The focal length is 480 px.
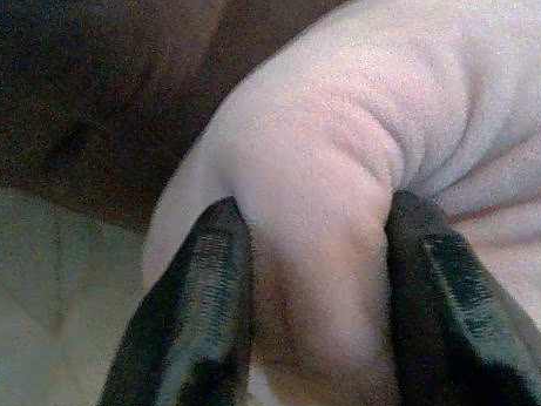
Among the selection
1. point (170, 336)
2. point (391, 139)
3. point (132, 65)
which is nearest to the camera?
point (170, 336)

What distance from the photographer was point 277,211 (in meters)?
0.081

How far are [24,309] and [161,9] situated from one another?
0.566 meters

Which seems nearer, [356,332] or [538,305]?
[356,332]

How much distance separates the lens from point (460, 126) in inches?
3.74

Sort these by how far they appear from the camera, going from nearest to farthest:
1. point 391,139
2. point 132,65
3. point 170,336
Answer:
point 170,336 < point 391,139 < point 132,65

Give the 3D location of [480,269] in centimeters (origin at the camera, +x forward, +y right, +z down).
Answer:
(6.7, 3.0, 0.9)

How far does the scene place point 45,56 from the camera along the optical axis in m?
0.200

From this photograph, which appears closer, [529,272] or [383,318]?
[383,318]

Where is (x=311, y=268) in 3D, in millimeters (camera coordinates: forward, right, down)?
(78, 7, 11)

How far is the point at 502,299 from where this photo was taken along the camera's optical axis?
6.3 centimetres

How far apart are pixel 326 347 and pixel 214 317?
0.023m

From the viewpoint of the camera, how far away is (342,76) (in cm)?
9.2

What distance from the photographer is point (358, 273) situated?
0.253 feet

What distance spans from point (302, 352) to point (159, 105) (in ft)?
0.672

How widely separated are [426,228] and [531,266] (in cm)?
4.1

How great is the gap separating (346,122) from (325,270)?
2.8 centimetres

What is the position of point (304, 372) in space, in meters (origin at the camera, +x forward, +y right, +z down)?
(0.081, 0.006, 0.029)

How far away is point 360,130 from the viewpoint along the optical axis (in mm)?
85

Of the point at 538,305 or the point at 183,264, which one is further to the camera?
the point at 538,305

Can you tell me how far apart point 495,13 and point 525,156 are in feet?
0.111

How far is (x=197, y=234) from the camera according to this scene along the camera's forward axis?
7.5 centimetres

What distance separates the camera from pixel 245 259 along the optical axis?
0.236ft
